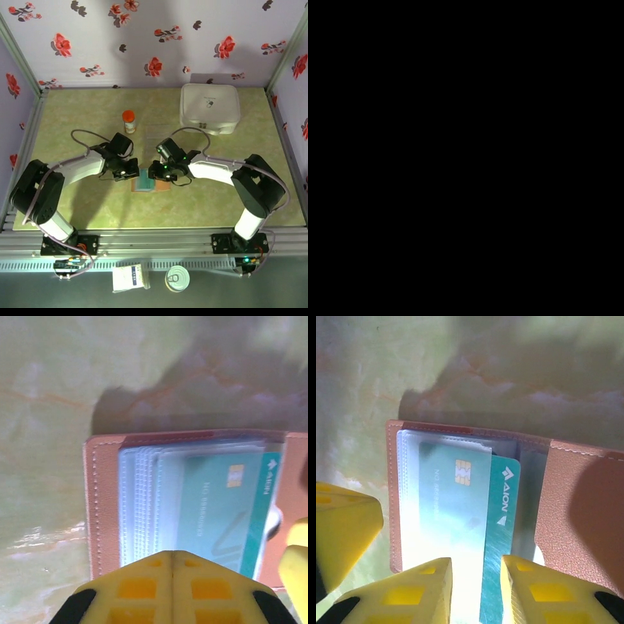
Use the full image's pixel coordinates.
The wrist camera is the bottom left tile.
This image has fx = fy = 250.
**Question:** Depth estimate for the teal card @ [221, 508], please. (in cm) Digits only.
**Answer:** 11.5

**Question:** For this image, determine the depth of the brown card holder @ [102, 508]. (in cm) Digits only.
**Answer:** 10.5

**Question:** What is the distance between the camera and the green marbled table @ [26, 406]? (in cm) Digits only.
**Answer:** 8.7

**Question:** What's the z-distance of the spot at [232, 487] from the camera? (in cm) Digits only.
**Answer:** 11.3

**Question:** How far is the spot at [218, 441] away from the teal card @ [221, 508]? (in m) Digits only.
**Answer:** 0.031

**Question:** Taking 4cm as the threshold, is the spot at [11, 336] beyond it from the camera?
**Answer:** Yes.

